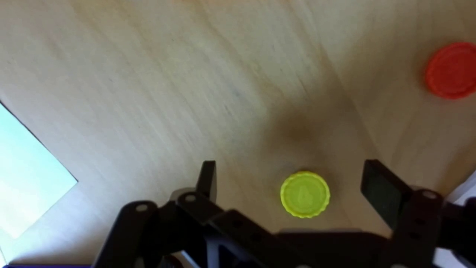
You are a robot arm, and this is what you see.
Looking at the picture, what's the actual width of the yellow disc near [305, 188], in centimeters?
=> 3.2 cm
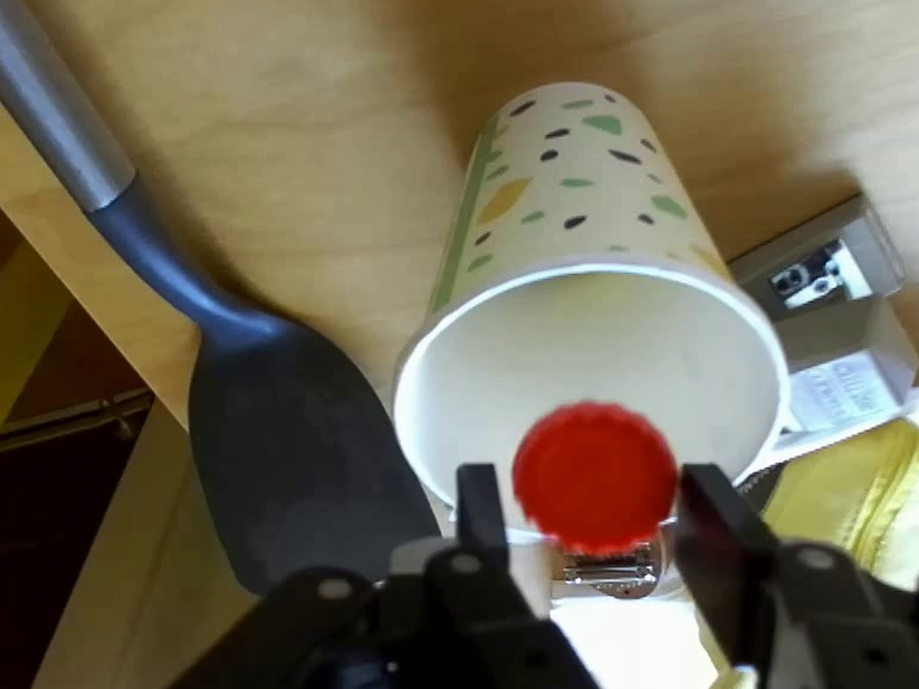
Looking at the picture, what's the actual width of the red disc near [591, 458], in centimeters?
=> 3.1 cm
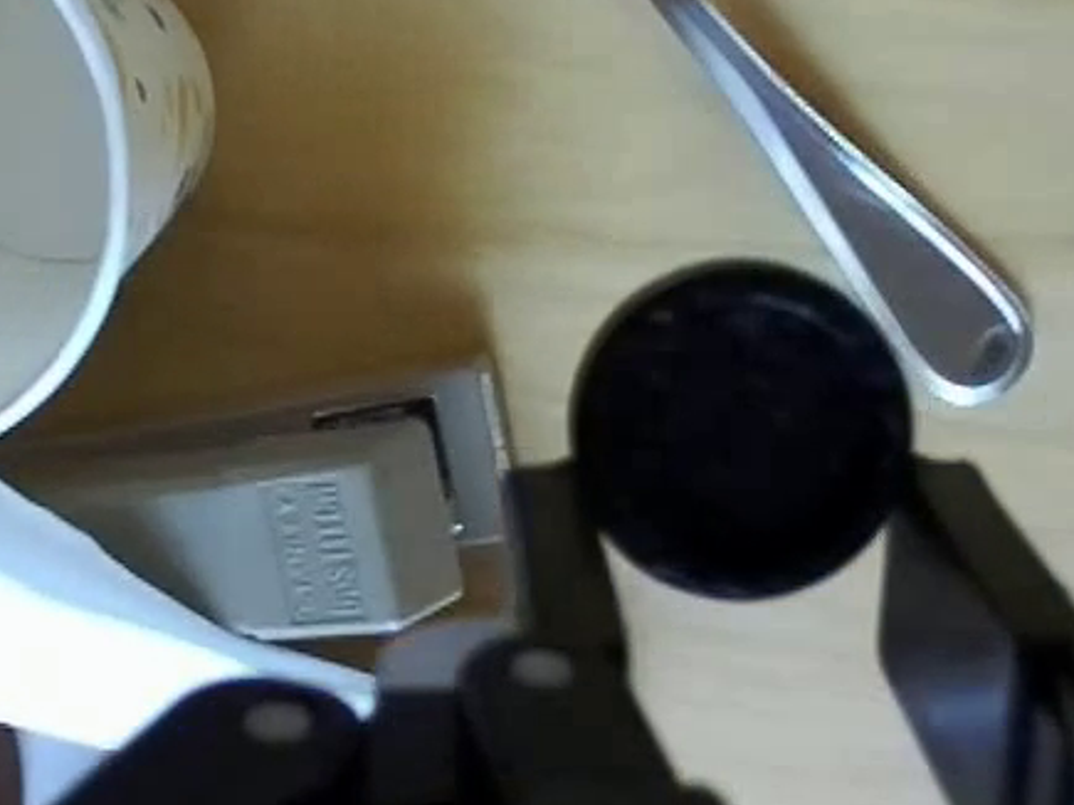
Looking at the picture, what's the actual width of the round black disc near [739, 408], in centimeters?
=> 3.1 cm
